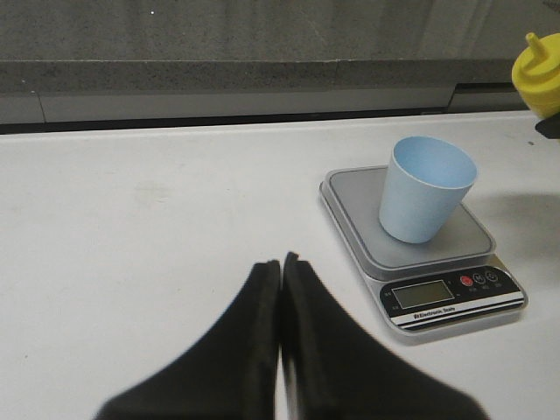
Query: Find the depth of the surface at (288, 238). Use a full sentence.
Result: In this image, the depth of the surface at (288, 238) is roughly 0.453 meters.
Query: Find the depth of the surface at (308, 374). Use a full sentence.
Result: In this image, the depth of the surface at (308, 374) is roughly 0.067 meters.
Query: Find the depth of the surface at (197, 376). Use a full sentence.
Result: In this image, the depth of the surface at (197, 376) is roughly 0.064 meters.
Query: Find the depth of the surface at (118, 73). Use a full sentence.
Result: In this image, the depth of the surface at (118, 73) is roughly 0.512 meters.
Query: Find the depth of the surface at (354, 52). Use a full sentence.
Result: In this image, the depth of the surface at (354, 52) is roughly 0.603 meters.
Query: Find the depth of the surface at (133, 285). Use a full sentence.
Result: In this image, the depth of the surface at (133, 285) is roughly 0.388 meters.
